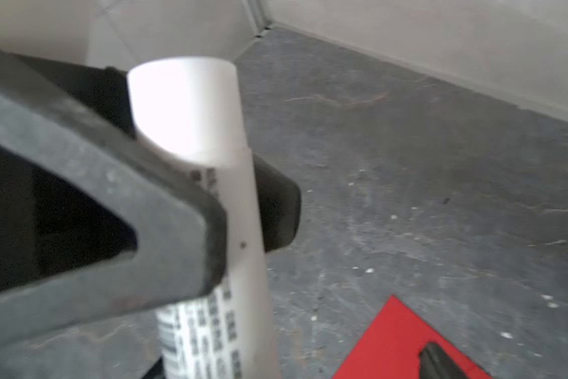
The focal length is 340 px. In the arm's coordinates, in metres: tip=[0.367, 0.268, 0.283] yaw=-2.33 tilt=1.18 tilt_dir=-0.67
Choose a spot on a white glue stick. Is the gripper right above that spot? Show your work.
White glue stick: pixel (213, 357)
Where the gripper would land: (304, 355)
Offset right in the picture ≈ -0.011 m
Offset up in the picture ≈ -0.007 m
Picture right, in the arm's axes = (cos(yaw), sin(yaw)) = (cos(-2.33), sin(-2.33)) = (-0.688, -0.725)
Picture up, in the arm's axes = (-sin(yaw), cos(yaw)) = (0.725, -0.688)
Move = offset right · picture right + offset up · picture up = -0.011 · (-0.688, -0.725) + (-0.007) · (0.725, -0.688) = (0.002, 0.013) m
Target = tip + move = (0.367, 0.268) + (0.002, 0.013) = (0.369, 0.281) m
Length of the move = √(0.002² + 0.013²) = 0.013 m
Lined up (within 0.02 m)? 0.013 < 0.02, so yes
